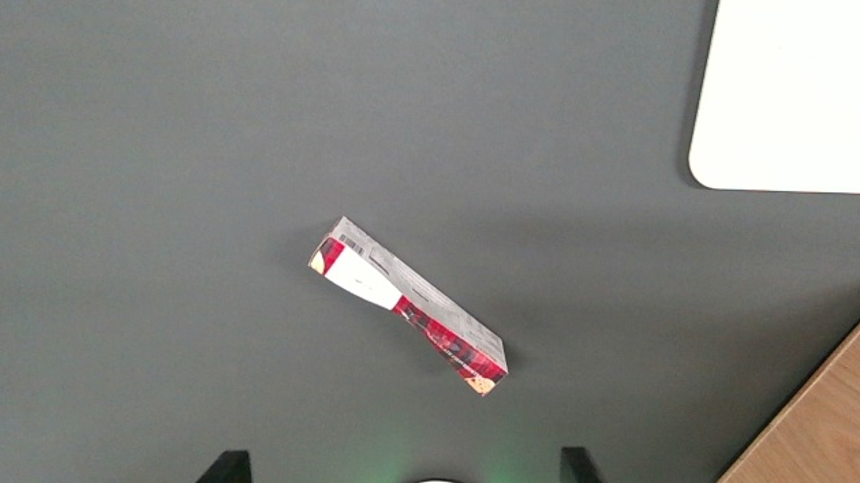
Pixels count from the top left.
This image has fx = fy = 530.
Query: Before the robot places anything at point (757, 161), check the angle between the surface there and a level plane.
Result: 0°
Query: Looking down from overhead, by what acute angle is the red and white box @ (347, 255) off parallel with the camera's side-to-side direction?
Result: 40°
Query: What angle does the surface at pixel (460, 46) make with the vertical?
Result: 90°
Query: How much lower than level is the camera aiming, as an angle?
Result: 71°
